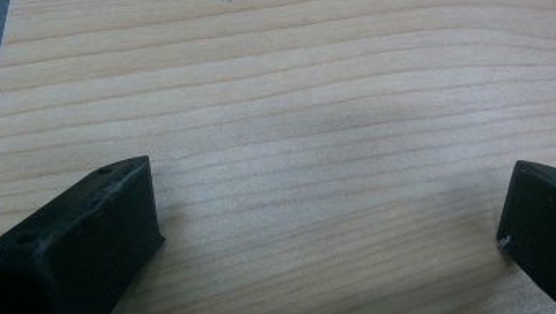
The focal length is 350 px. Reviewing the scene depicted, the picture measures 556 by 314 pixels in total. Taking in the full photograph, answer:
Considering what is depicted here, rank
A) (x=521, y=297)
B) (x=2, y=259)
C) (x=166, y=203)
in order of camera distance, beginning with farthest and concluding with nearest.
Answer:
1. (x=166, y=203)
2. (x=521, y=297)
3. (x=2, y=259)

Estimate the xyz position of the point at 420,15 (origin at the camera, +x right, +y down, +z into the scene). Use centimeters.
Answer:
(5.3, -5.3, 12.8)

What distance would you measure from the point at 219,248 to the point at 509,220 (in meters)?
0.08

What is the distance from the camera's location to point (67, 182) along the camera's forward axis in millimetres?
106

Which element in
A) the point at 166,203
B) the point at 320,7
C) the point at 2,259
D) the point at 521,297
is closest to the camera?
the point at 2,259

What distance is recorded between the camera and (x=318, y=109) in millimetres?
113

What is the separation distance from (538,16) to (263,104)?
108 mm

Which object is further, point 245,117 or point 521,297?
point 245,117

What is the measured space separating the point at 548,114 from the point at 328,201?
0.08 m

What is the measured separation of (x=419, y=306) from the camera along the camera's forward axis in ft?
0.28

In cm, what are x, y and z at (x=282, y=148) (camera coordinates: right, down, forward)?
(0.2, -0.3, 10.7)

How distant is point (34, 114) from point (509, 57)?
0.528 feet

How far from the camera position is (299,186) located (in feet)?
0.33

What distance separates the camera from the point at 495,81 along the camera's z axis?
0.11 meters

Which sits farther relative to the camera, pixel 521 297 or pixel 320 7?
pixel 320 7

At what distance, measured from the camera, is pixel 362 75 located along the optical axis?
11.8cm

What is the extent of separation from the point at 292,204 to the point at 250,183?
0.01m

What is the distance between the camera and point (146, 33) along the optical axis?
130 millimetres

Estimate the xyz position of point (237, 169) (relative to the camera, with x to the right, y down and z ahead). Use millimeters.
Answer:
(-12, 4, 105)

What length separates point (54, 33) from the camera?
132 millimetres

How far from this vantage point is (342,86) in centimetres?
11.6

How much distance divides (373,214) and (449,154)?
0.03 meters
